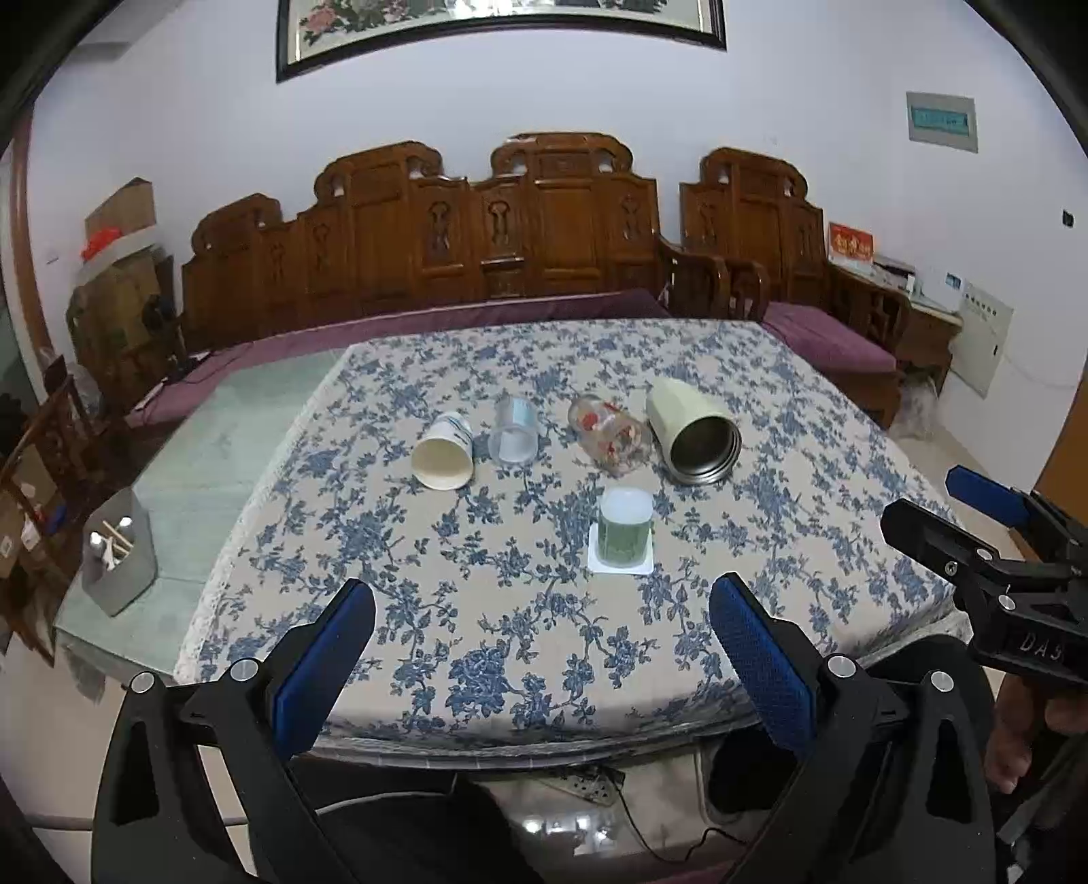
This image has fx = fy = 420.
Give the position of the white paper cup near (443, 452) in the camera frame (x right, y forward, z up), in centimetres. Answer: -11.0, 45.5, 1.1
